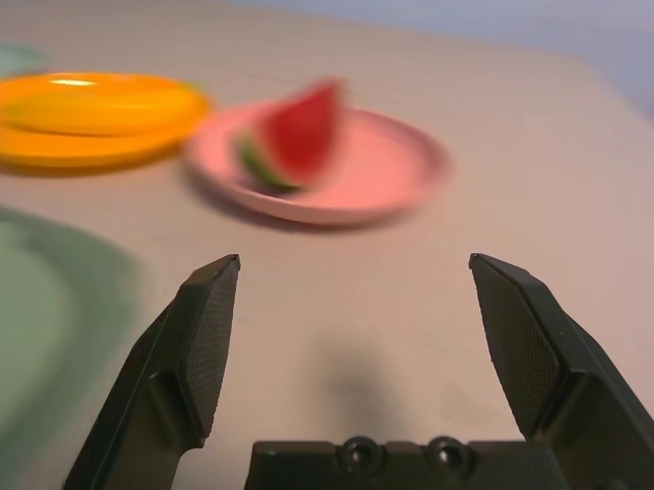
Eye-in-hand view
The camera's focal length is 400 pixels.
Suppose the robot spins its wrist half a turn around the camera's viewing axis. Would the curved yellow toy banana then appear left or right of the watermelon wedge?
right
If I stand where the camera is, which way do I move my hand to go from the watermelon wedge to the curved yellow toy banana, right or left?
left
